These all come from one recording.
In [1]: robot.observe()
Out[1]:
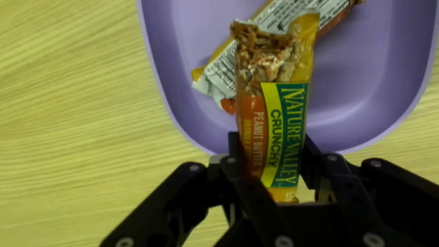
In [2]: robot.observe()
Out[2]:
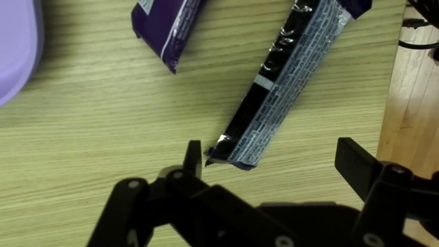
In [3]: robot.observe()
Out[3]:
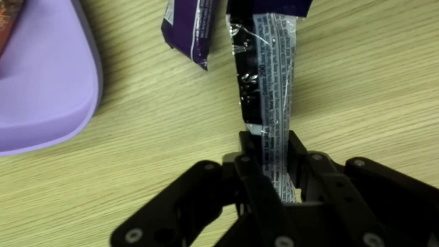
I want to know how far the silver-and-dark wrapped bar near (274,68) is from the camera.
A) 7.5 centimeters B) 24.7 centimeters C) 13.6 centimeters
C

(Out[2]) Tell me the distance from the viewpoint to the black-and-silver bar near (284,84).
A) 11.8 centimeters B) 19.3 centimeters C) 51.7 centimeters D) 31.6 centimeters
B

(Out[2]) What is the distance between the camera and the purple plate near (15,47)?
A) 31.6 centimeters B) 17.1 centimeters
B

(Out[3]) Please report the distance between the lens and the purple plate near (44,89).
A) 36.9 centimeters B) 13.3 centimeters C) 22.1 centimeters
C

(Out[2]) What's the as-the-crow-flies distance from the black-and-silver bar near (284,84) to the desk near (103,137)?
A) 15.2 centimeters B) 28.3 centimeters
A

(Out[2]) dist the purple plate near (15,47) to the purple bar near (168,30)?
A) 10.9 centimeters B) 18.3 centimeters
A

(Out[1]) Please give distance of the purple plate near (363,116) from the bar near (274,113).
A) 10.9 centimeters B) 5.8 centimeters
A

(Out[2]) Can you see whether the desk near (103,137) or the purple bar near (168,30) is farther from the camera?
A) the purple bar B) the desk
B

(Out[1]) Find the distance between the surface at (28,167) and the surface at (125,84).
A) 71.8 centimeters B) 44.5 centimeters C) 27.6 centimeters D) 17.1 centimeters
D

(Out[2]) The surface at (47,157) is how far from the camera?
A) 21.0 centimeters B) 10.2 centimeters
A

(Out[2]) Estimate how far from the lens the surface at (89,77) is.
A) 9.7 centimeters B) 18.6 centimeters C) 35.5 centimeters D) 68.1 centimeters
B

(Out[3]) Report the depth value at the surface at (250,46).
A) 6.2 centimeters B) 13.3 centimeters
B

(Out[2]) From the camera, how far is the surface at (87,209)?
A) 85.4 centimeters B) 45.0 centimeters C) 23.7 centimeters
C

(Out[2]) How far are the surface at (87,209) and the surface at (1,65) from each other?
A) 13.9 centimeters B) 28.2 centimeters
A

